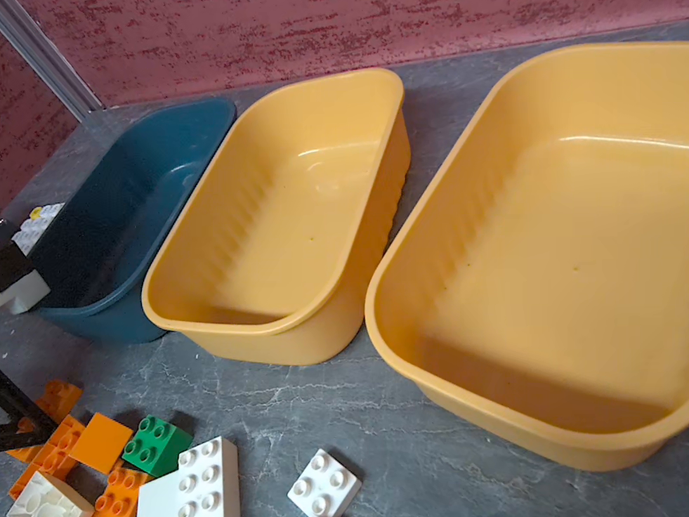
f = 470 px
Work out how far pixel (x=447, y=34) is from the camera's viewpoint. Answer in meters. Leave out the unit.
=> 0.525
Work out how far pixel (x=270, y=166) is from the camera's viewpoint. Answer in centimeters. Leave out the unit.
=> 47.1
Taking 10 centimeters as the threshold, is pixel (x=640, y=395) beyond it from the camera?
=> Yep.
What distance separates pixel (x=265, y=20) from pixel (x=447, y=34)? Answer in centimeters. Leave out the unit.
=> 22.1
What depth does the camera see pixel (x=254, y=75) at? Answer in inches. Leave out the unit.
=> 26.7
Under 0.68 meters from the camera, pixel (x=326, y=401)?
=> Yep.
